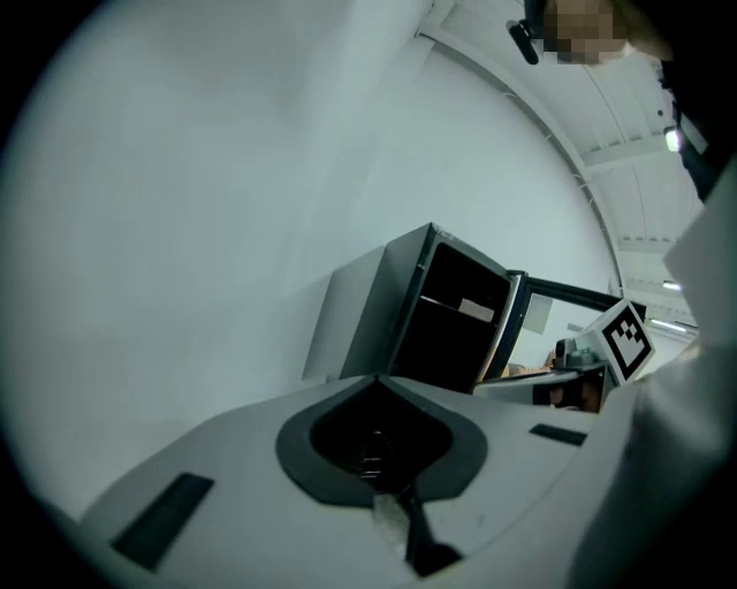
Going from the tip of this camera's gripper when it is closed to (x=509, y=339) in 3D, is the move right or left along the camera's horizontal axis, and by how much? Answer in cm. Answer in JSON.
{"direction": "right", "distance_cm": 40.6}

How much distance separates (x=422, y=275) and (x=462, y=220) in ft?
2.01

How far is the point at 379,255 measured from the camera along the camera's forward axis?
0.72 meters

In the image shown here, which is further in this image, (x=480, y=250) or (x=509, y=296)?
(x=480, y=250)

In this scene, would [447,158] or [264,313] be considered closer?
[264,313]

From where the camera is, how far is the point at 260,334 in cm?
56.2

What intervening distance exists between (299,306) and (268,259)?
8.17 inches

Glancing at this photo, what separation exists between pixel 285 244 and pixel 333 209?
0.22 m

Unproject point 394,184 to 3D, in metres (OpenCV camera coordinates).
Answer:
(0.100, -0.475, 0.694)

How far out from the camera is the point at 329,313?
27.78 inches

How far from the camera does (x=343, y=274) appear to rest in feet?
2.30

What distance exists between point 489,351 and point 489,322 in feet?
0.33

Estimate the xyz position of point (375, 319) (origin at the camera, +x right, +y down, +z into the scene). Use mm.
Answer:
(13, 88, 549)

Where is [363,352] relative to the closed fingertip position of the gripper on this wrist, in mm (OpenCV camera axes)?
(-36, 148, 446)

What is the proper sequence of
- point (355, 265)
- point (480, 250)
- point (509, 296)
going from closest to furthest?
point (509, 296) < point (355, 265) < point (480, 250)

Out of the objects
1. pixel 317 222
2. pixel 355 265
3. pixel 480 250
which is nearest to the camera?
pixel 317 222

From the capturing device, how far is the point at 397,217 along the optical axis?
720 mm

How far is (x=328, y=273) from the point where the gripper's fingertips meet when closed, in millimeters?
566

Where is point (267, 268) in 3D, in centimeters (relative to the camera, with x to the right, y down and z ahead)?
(-34.8, -7.8, 52.8)

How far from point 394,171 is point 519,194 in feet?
2.96

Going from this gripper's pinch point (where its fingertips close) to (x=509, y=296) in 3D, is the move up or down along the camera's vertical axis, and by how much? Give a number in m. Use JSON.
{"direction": "up", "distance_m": 0.039}

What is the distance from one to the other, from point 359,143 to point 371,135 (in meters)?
0.07

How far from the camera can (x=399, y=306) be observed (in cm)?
41.6

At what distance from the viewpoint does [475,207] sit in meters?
0.79

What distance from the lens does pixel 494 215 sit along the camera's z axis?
32.56 inches

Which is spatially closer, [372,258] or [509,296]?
[509,296]

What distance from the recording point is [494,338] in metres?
0.48
